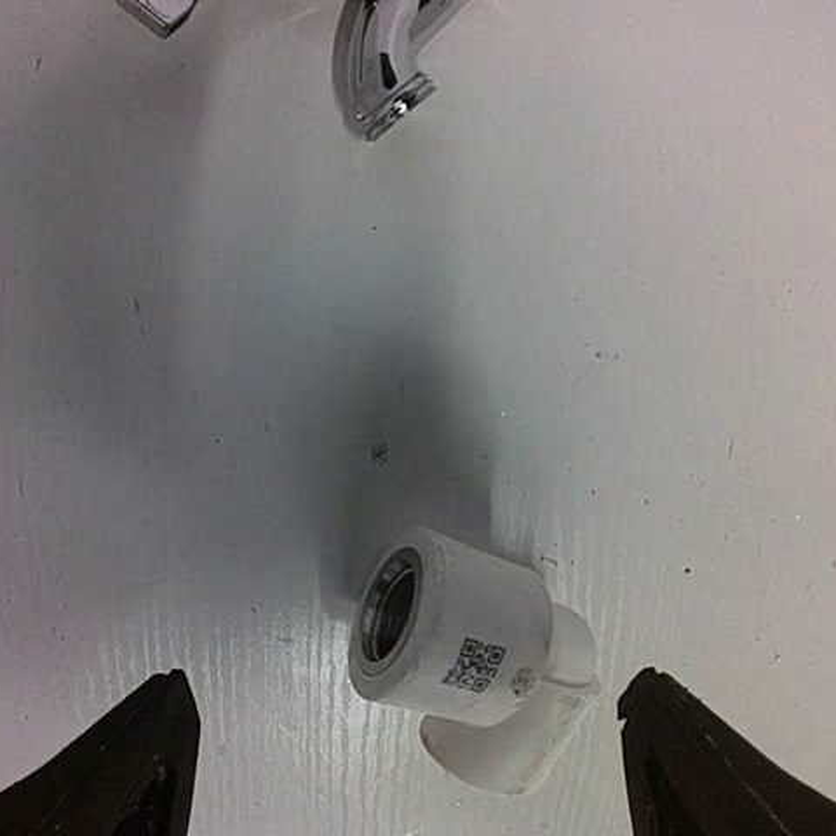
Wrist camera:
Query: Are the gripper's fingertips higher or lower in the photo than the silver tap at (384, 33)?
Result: lower
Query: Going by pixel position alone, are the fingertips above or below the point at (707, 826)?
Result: above
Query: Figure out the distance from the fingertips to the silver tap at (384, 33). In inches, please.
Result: 5
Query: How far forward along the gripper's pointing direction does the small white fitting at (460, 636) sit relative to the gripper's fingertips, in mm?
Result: 12
